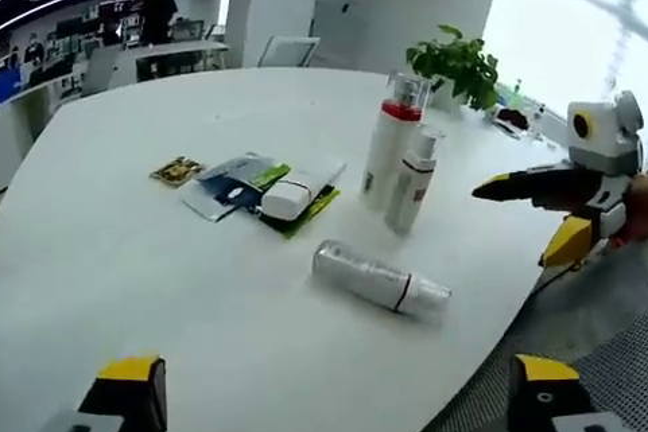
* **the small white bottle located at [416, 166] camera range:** 27.3 centimetres
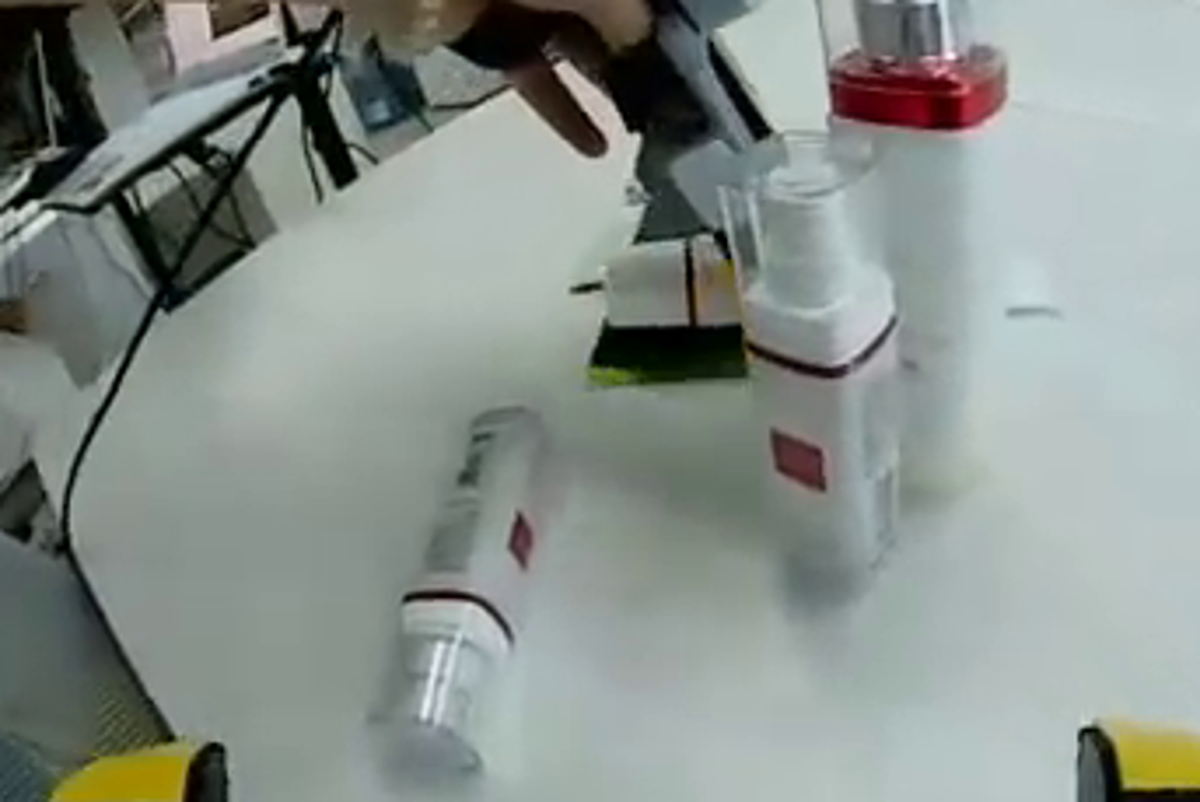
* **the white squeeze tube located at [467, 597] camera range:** 19.8 centimetres
